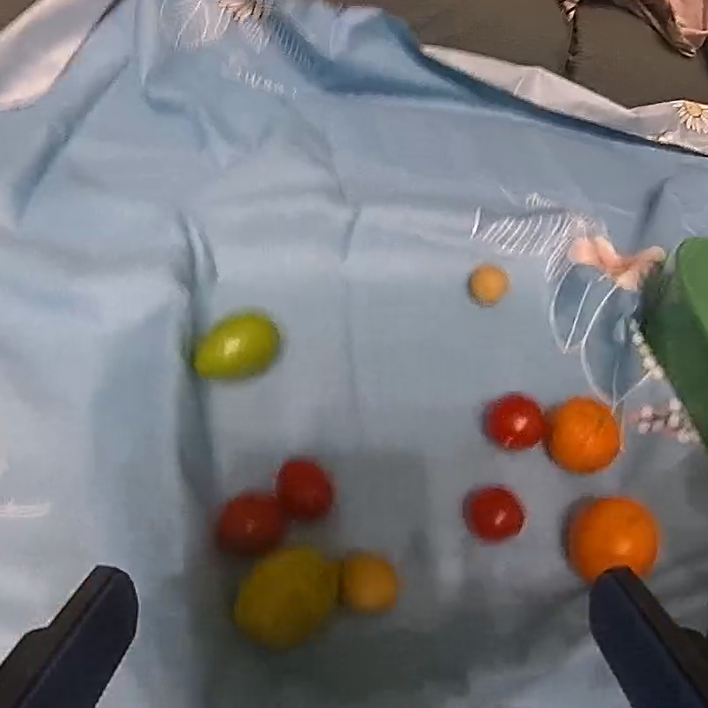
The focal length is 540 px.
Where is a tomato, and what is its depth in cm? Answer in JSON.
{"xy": [512, 419], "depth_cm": 27.6}
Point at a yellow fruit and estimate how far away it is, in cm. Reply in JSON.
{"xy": [369, 579], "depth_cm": 21.3}
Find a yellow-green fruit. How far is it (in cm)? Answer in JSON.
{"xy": [286, 599], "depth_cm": 19.1}
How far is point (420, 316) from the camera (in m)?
0.333
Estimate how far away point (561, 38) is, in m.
0.532
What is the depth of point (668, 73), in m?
0.554
